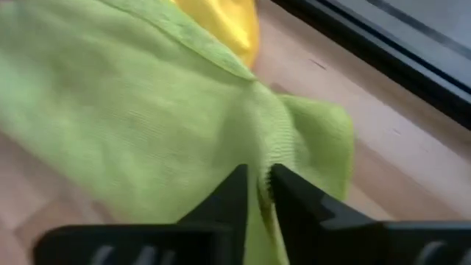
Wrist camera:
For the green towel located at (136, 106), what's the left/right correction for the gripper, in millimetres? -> 83 to the left
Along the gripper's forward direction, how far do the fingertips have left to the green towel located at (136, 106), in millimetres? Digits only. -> 68
